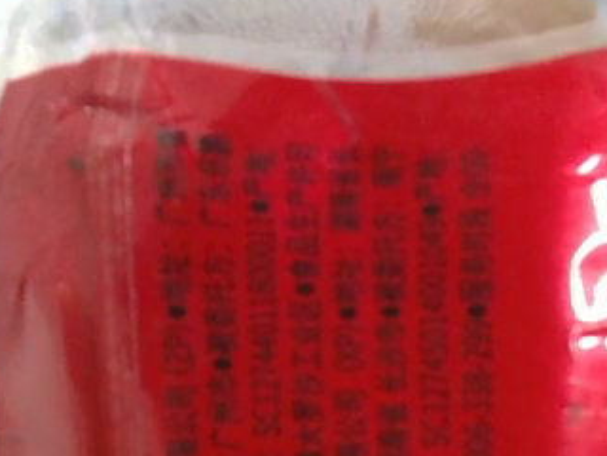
What depth does the camera see the red-label bottle at (340,405) at? Roughly is fine.
Answer:
5 centimeters.
Give the depth of pixel (36,348) relative to the camera. Roughly is fine.
Answer:
5 centimeters.
For this image, determine the depth of pixel (23,189). Roughly is fine.
Answer:
6 centimeters.
Along the viewing direction, how far away is pixel (186,135)? Roughly is fine.
Answer:
5 centimeters.
distance camera pixel (300,147)
Roughly is fine.
Answer:
5 centimeters.
How far into the scene is pixel (42,246), counting from the camera? Roughly is fine.
Answer:
5 centimeters.
Tell me the distance from the viewpoint to pixel (143,33). Roughly is fine.
Answer:
6 centimeters.
